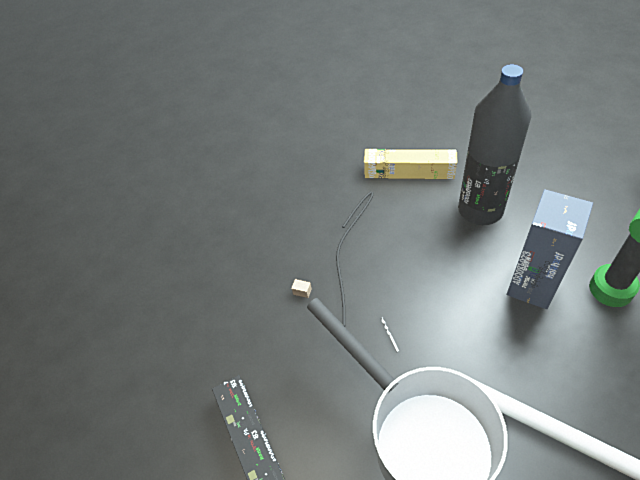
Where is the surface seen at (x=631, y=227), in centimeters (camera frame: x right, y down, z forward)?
(44.1, -1.8, 72.2)

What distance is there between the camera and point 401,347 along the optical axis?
0.842 meters

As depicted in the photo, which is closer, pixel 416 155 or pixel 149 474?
pixel 149 474

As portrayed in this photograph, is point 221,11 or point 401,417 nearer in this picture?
point 401,417

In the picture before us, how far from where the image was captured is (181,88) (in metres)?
1.352

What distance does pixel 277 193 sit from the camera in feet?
3.554

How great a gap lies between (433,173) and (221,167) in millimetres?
467

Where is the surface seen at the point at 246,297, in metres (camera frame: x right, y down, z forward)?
(-0.134, 0.105, 0.931)

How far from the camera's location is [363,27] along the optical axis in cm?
144.7

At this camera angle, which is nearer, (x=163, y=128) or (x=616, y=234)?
(x=616, y=234)

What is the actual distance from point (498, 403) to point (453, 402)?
0.065 meters

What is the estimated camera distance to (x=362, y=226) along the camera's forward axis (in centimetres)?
100.6

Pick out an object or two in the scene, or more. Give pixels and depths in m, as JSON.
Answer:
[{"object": "pot", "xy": [428, 418], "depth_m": 0.763}]

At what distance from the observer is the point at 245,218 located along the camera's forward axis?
104.9 centimetres

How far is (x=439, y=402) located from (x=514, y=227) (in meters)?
0.381

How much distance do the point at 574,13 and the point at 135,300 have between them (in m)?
1.339

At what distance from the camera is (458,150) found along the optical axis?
1.109 metres

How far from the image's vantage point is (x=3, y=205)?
114.4 cm
